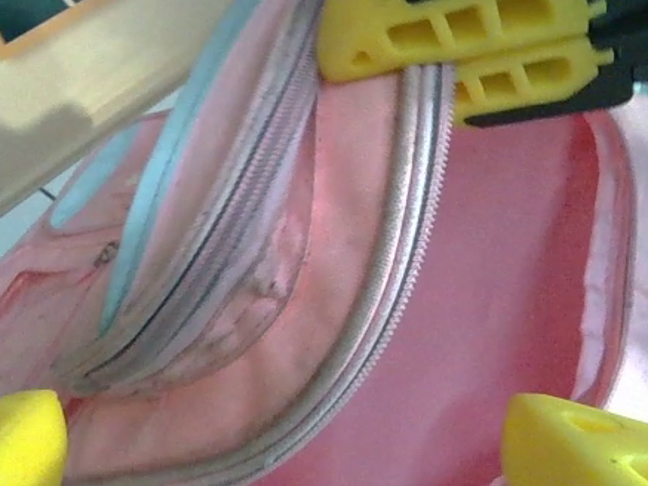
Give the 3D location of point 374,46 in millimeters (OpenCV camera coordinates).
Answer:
(12, -46, 137)

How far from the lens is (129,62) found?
577 millimetres

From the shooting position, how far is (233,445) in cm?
15.7

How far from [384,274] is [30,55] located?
0.49m

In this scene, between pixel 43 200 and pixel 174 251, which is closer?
pixel 174 251

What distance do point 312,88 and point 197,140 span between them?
3.7cm

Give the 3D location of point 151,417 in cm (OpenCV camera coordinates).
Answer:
(-5.3, 5.3, 17.8)

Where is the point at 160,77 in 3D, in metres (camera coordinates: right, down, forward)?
(-0.175, -0.177, 0.608)

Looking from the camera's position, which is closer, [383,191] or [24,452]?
[24,452]

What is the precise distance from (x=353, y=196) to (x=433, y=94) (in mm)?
31

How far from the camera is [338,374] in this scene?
13.5 centimetres

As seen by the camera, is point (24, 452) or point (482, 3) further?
point (482, 3)

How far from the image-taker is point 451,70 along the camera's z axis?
14.2cm

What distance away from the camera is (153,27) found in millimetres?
583

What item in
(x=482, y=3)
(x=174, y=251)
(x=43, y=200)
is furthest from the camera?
(x=43, y=200)

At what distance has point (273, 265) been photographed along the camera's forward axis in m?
0.14

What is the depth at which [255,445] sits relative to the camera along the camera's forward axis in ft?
0.50

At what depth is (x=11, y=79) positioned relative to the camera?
0.49 metres

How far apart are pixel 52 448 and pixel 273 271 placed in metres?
0.07

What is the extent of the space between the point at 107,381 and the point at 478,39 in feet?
0.42

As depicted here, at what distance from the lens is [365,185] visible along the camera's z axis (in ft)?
0.46

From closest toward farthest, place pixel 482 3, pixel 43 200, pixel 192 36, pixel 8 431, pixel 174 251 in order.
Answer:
pixel 8 431, pixel 482 3, pixel 174 251, pixel 43 200, pixel 192 36

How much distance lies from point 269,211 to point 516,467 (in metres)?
0.08
